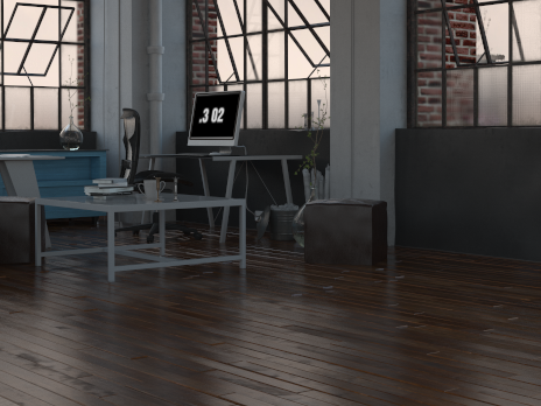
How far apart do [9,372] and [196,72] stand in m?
6.83

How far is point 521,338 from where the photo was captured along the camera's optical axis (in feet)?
14.3

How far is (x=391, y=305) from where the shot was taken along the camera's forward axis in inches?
205

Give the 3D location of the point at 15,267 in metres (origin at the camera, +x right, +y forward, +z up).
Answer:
(-1.65, 6.69, -0.42)

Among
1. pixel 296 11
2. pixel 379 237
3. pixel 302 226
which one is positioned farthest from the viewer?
pixel 296 11

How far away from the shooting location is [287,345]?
4.22 meters

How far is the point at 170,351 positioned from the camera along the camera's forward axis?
4100 mm

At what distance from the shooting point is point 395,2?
312 inches

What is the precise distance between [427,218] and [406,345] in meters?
3.62

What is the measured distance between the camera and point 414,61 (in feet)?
26.2

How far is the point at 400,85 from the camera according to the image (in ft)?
26.2

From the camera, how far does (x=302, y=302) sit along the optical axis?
5289 mm

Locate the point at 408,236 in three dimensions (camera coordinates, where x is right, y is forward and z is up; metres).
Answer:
(1.05, 7.90, -0.25)

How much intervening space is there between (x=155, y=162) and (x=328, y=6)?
31.1 m

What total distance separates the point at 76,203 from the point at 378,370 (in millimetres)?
3048

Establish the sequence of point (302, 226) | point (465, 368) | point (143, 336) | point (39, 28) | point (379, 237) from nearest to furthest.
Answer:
point (465, 368), point (143, 336), point (379, 237), point (302, 226), point (39, 28)

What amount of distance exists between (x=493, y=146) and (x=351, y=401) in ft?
13.9

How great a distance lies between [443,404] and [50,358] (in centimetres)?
154

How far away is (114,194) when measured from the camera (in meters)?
6.64

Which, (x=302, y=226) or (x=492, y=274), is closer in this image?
(x=492, y=274)

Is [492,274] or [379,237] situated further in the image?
[379,237]

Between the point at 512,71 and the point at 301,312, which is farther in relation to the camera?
the point at 512,71

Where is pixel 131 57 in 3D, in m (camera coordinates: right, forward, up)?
(-1.36, 9.98, 1.41)
